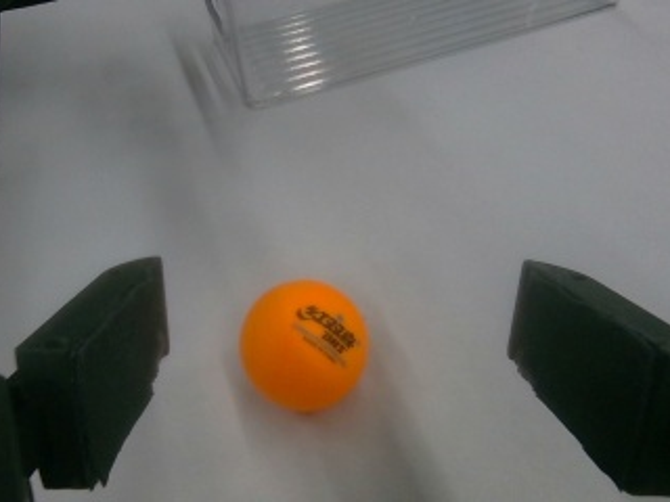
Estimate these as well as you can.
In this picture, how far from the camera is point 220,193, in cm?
21.4cm
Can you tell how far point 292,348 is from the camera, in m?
0.122m
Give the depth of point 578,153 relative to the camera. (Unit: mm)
226mm
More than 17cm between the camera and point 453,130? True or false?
true
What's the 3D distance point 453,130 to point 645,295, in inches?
4.4in
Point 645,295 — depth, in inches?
7.0in
